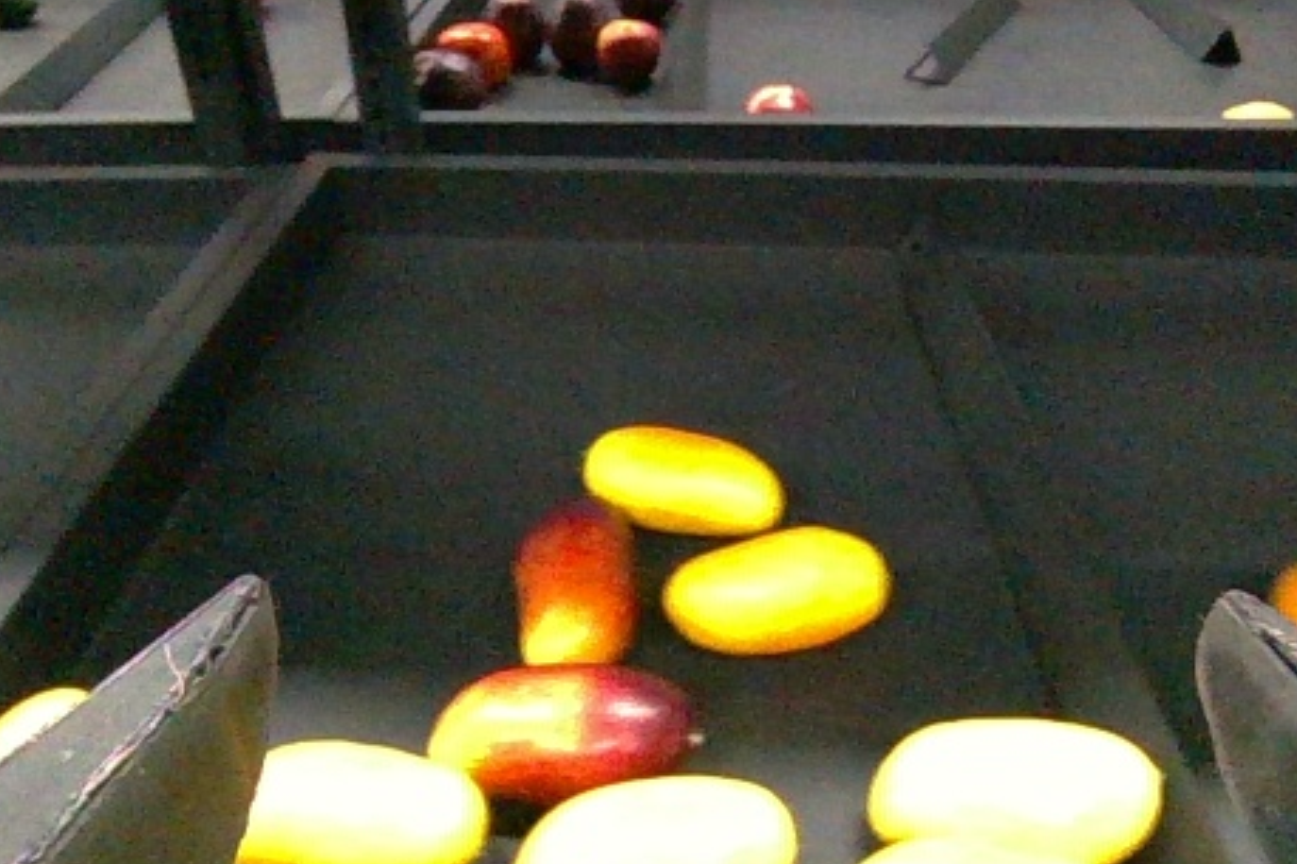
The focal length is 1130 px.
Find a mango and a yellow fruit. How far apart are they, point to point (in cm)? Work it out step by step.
Mango: pixel (791, 587), depth ≈ 58.1 cm
Yellow fruit: pixel (664, 862), depth ≈ 43.2 cm
Gap across the image ≈ 10.3 cm
Depth gap = 58.1 − 43.2 = 14.9 cm
Straight-line distance = √(gap across the image² + depth gap²) = √(10.3² + 14.9²) = 18.1 cm
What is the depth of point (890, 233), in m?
0.963
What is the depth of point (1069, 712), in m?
0.528
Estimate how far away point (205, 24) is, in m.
0.911
